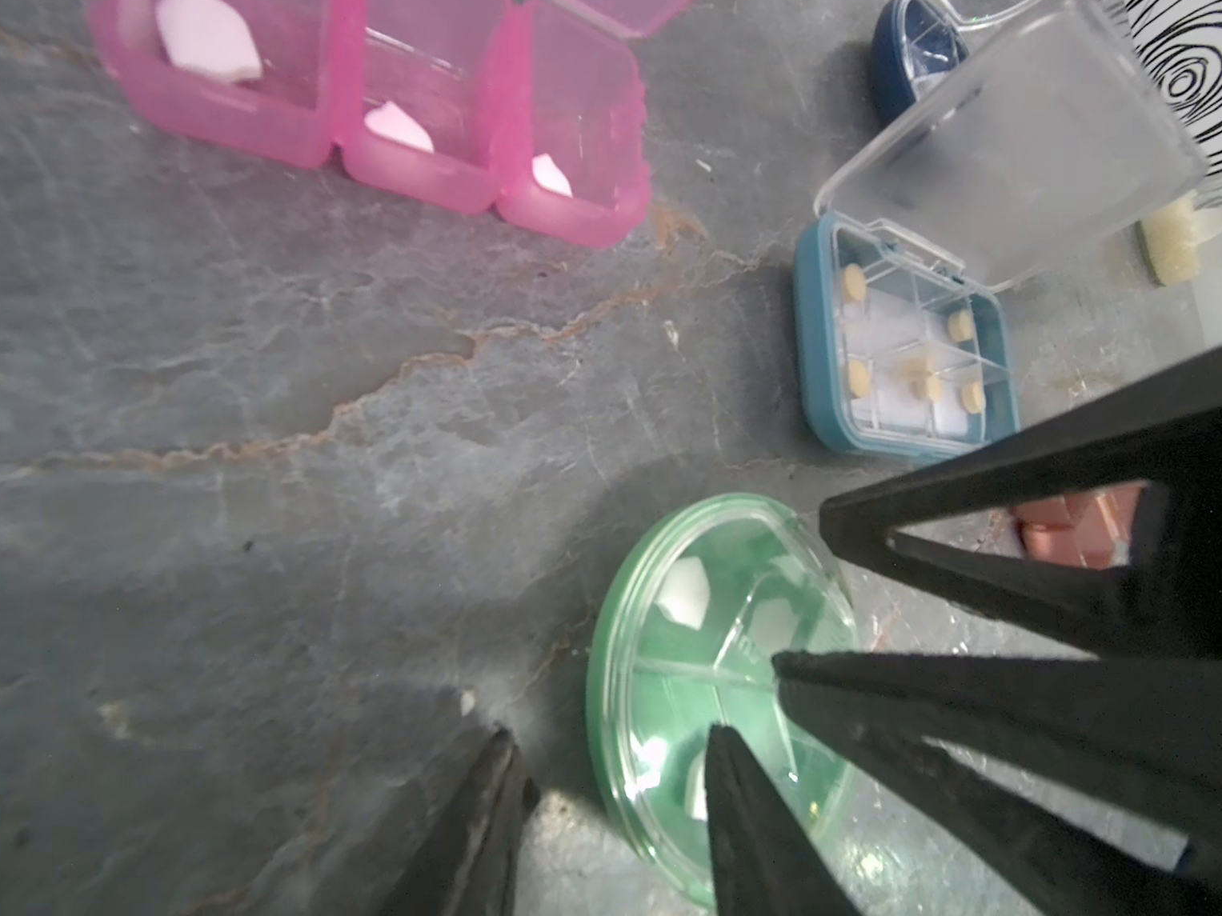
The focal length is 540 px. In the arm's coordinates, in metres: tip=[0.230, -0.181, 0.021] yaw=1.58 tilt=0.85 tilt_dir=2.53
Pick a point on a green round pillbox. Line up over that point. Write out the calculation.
Green round pillbox: at (679, 678)
Going straight down, the gripper lands at: (602, 742)
Offset right in the image ≈ 0.025 m
Offset up in the image ≈ 0.006 m
Image right, in the arm's axes = (cos(yaw), sin(yaw)) = (cos(1.58), sin(1.58)) = (-0.009, 1.000)
Image up, in the arm's axes = (-sin(yaw), cos(yaw)) = (-1.000, -0.009)
Move = offset right · image right + offset up · image up = 0.025 · (-0.009, 1.000) + 0.006 · (-1.000, -0.009) = (-0.006, 0.025) m
Target = tip + move = (0.230, -0.181) + (-0.006, 0.025) = (0.224, -0.156) m
Length of the move = √((-0.006)² + 0.025²) = 0.026 m
Lined up already (within 0.02 m)? 0.026 ≥ 0.02, so no
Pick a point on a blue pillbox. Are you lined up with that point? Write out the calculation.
Blue pillbox: at (906, 347)
Going straight down, the gripper lands at: (602, 742)
Offset right in the image ≈ 0.132 m
Offset up in the image ≈ 0.098 m
Image right, in the arm's axes = (cos(yaw), sin(yaw)) = (cos(1.58), sin(1.58)) = (-0.009, 1.000)
Image up, in the arm's axes = (-sin(yaw), cos(yaw)) = (-1.000, -0.009)
Move = offset right · image right + offset up · image up = 0.132 · (-0.009, 1.000) + 0.098 · (-1.000, -0.009) = (-0.099, 0.131) m
Target = tip + move = (0.230, -0.181) + (-0.099, 0.131) = (0.131, -0.050) m
Length of the move = √((-0.099)² + 0.131²) = 0.164 m
Lined up (within 0.02 m)? 0.164 ≥ 0.02, so no
